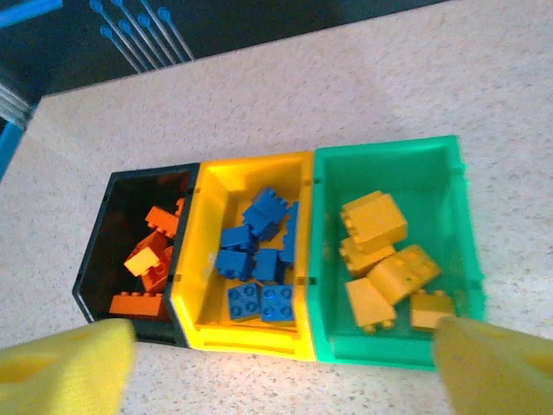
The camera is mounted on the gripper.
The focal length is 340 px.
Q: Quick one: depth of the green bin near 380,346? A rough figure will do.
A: Roughly 26 cm from the viewpoint.
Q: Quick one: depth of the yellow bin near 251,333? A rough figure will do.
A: Roughly 29 cm from the viewpoint.
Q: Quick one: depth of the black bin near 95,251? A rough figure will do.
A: Roughly 35 cm from the viewpoint.
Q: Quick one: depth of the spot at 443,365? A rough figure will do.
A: Roughly 9 cm from the viewpoint.
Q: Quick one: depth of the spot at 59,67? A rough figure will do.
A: Roughly 61 cm from the viewpoint.
